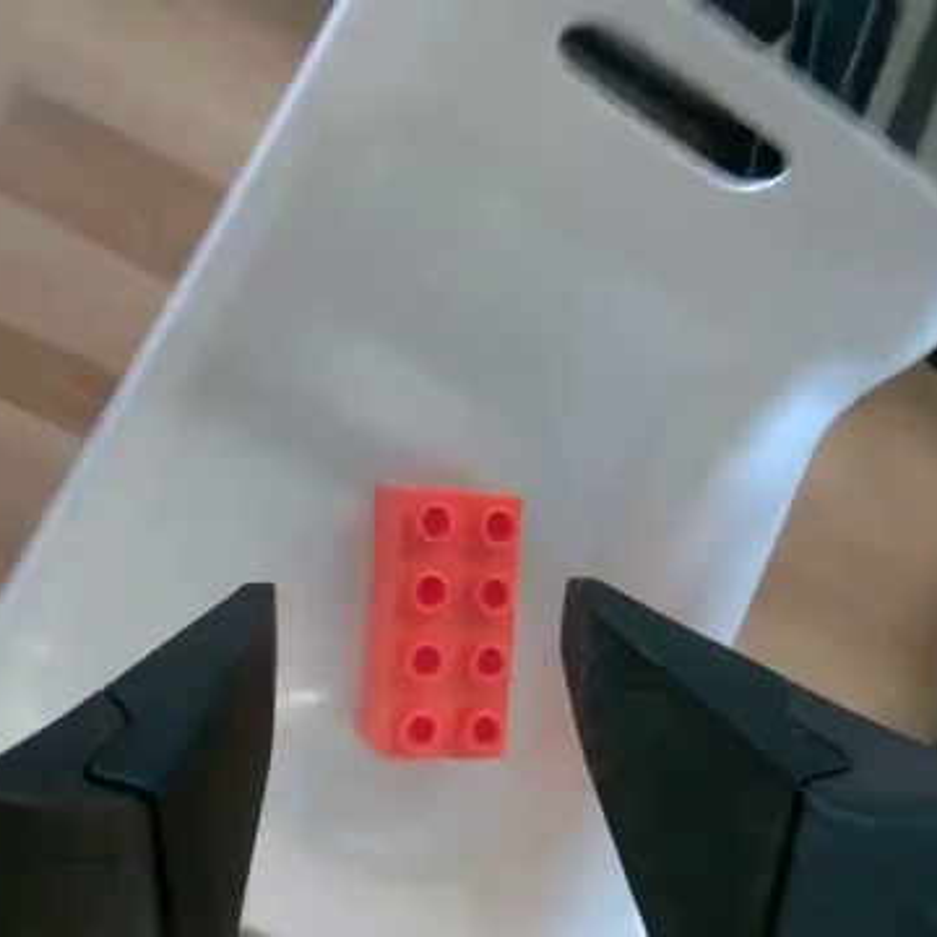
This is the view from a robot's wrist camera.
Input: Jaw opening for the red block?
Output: The real-world width of the red block is close to 3.5 centimetres.
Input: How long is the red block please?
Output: The overall length of the red block works out to 6.3 centimetres.
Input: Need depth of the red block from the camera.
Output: The red block sits 19.9 centimetres from the camera.
